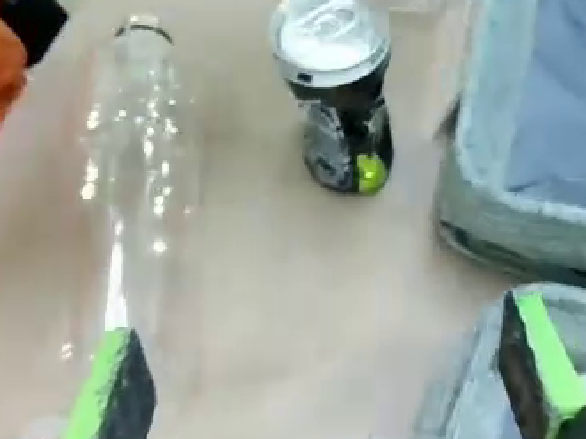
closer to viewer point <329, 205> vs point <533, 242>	point <533, 242>
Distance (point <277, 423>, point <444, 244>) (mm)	140
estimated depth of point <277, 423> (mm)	338
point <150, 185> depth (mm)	408
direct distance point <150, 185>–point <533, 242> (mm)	238
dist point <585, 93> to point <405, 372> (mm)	219
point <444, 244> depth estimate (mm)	371
